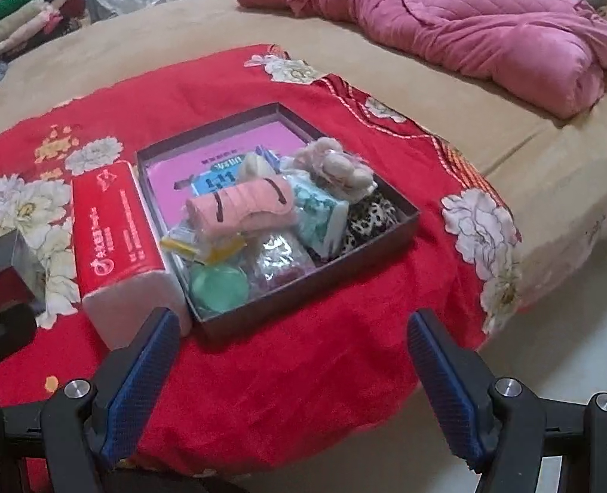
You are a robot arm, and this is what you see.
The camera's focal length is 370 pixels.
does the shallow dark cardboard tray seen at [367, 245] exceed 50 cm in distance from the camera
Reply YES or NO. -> NO.
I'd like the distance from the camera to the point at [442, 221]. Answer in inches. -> Somewhere near 14.5 in.
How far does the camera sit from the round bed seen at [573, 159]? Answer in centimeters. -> I'd say 44.0 cm.
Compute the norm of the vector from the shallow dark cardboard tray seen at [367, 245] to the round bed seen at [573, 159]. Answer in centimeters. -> About 39.7 cm apart.
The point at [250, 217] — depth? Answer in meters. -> The camera is 0.291 m from the point at [250, 217].
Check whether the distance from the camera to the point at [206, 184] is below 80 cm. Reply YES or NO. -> YES.
